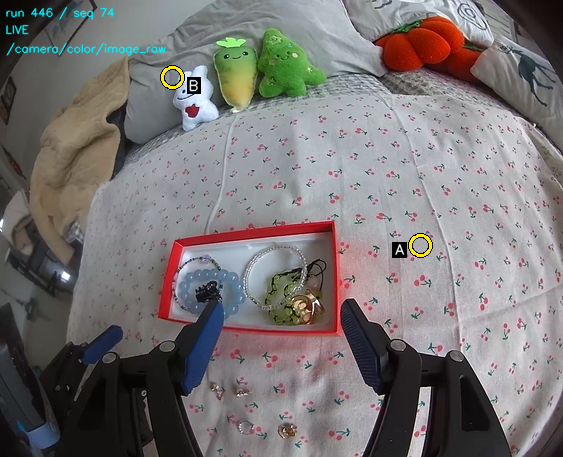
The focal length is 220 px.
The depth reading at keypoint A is 19.6 cm.
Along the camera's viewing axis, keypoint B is 44.5 cm out.
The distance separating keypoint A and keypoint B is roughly 75.3 cm.
